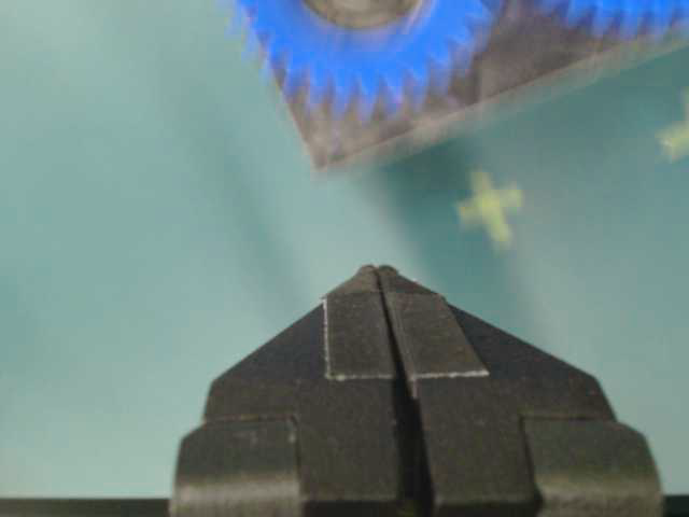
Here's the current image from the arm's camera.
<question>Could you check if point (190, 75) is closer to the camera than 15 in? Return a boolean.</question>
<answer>True</answer>
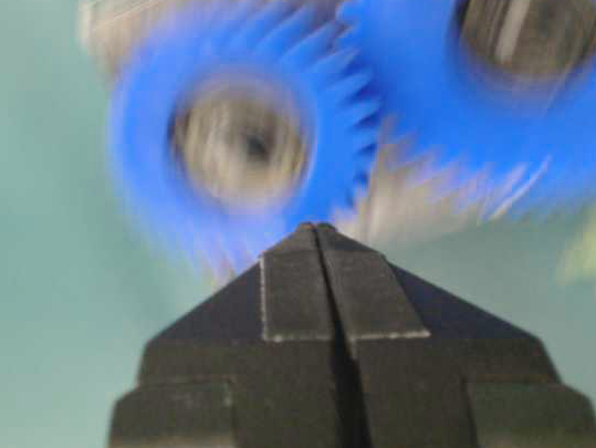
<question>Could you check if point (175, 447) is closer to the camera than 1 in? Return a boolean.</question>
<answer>False</answer>
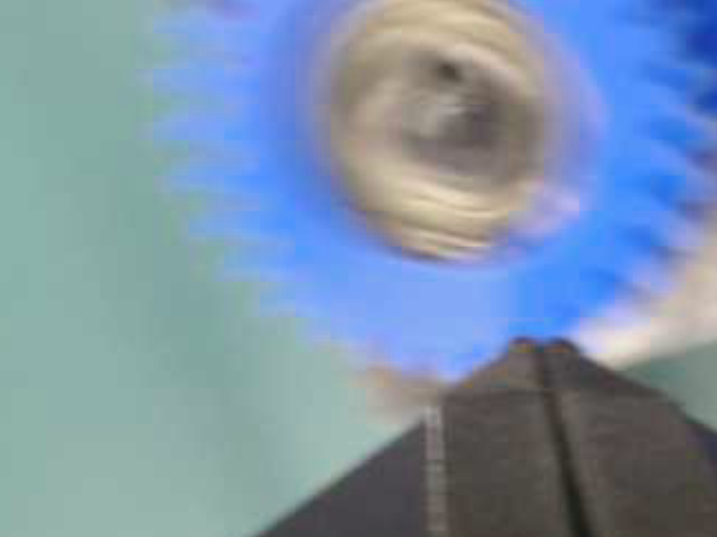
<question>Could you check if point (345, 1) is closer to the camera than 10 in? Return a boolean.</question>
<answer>True</answer>
